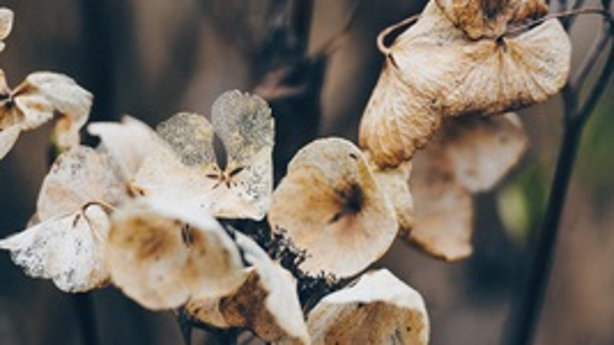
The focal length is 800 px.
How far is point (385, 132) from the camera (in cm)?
11.5
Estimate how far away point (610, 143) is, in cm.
19.4
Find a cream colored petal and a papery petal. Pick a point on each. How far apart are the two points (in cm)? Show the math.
Cream colored petal: pixel (334, 210), depth: about 11.5 cm
Papery petal: pixel (171, 254), depth: about 10.0 cm
Offset in the image plane: about 2.3 cm
Depth offset = 11.5 - 10.0 = 1.5 cm
Distance = sqrt(offset in the image plane^2 + depth offset^2) = sqrt(2.3^2 + 1.5^2) = 2.7 cm
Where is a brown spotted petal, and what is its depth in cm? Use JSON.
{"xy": [461, 178], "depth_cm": 13.6}
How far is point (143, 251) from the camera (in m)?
0.099
